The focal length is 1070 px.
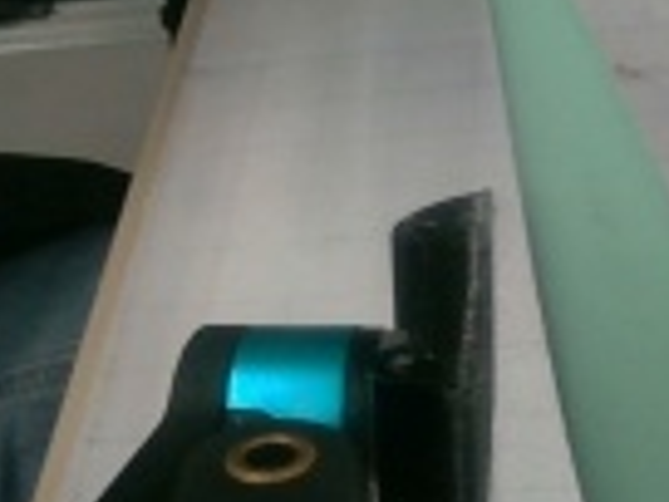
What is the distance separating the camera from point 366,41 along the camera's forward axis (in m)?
0.356

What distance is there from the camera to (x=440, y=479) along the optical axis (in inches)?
3.21

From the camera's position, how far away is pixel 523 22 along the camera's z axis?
13.0 cm

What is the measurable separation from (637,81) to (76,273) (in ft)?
0.736

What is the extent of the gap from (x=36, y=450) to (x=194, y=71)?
0.138 meters

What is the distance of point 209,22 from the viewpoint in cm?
38.4

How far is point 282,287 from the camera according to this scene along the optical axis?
296mm

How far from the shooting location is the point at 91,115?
1.416 m

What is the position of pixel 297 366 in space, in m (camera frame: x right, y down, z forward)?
(-0.003, 0.009, 0.086)

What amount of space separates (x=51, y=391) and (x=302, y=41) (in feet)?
0.484

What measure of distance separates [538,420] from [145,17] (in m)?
1.358

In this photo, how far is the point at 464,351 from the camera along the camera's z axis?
0.084 m

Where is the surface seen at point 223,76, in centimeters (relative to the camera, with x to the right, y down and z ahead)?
(-3.5, -5.8, 36.2)

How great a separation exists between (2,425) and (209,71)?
0.139 metres

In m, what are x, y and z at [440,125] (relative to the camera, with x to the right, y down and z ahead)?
(0.033, -0.038, 0.321)

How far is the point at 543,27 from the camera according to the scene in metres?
0.128

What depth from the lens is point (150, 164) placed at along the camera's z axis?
343 millimetres
